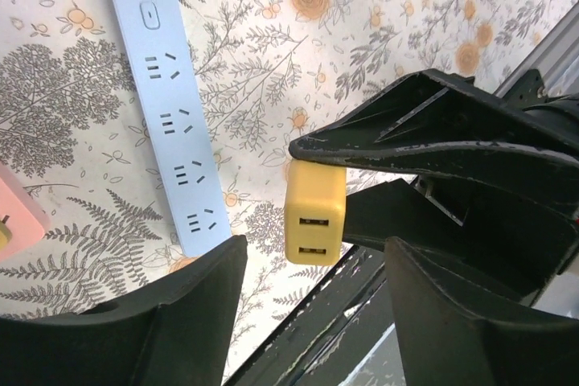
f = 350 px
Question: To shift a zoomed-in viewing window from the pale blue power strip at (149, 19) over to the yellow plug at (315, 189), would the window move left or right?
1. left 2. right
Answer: 2. right

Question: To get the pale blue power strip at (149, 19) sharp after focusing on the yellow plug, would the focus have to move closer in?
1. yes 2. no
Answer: 2. no

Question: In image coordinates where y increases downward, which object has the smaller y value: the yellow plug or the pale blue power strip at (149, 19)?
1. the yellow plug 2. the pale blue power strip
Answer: 2. the pale blue power strip

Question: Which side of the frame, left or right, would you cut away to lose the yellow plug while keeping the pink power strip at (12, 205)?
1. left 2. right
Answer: 2. right

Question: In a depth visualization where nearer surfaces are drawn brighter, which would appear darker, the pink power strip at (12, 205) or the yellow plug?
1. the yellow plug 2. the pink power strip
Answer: 2. the pink power strip

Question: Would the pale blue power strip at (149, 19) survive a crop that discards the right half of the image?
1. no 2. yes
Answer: 2. yes

